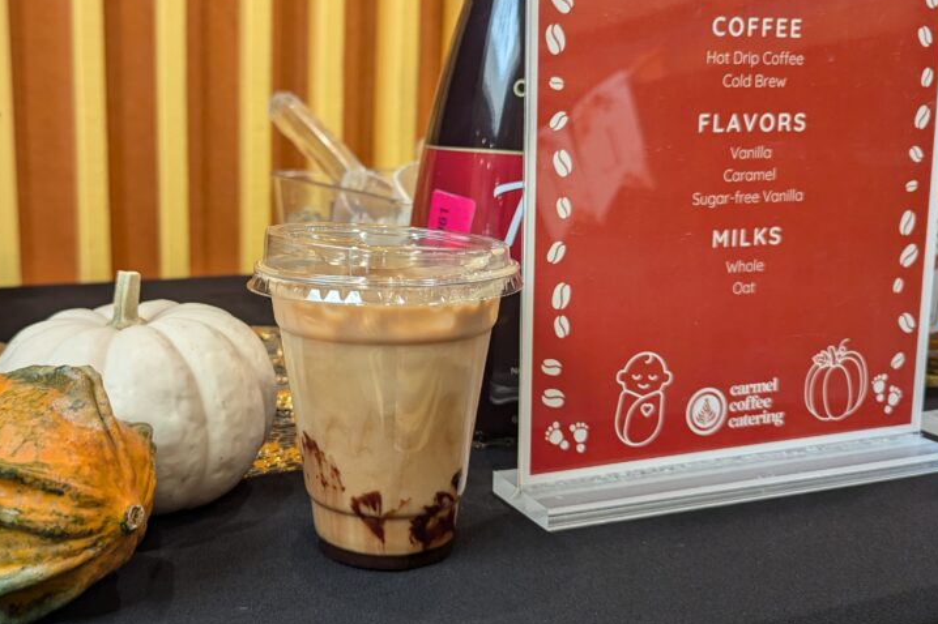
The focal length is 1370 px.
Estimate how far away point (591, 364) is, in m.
0.572
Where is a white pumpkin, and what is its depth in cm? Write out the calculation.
Position in the image: (167, 384)
Opposite edges: (63, 311), (260, 445)
Span in pixels = √((260 - 63)² + (445 - 311)²) = 238 px
Actual span ≈ 9.8 cm
Distance from the camera = focal length × actual span / span in pixels = 1370 × 9.8 / 238 = 56.4 cm
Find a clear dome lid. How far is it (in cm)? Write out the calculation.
Position in the image: (383, 263)
Opposite edges: (263, 257), (516, 268)
Span in pixels = √((516 - 263)² + (268 - 257)²) = 253 px
Actual span ≈ 9.5 cm
Distance from the camera = focal length × actual span / span in pixels = 1370 × 9.5 / 253 = 51.4 cm
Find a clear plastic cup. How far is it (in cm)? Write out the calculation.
Position in the image: (386, 375)
Opposite edges: (380, 226), (391, 568)
Span in pixels = √((391 - 380)² + (568 - 226)²) = 342 px
Actual span ≈ 12.7 cm
Distance from the camera = focal length × actual span / span in pixels = 1370 × 12.7 / 342 = 50.9 cm
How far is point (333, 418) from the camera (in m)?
0.511
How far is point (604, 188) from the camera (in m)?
0.566
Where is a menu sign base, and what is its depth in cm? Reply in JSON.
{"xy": [720, 482], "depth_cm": 58.6}
